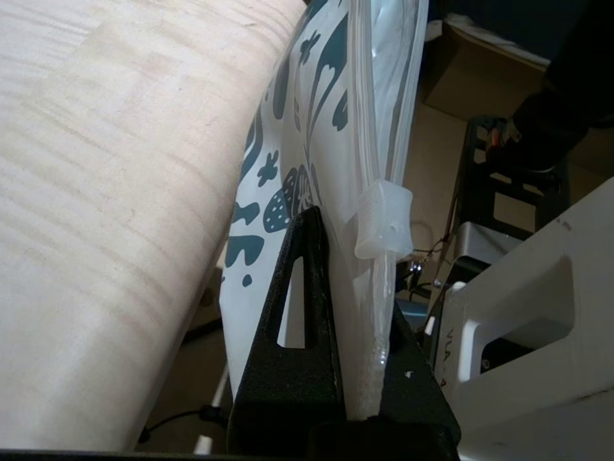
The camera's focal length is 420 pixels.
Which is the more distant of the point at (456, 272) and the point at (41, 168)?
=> point at (456, 272)
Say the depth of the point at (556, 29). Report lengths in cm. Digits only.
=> 112.3
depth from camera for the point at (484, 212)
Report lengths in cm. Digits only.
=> 53.7
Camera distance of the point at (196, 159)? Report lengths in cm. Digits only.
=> 24.5
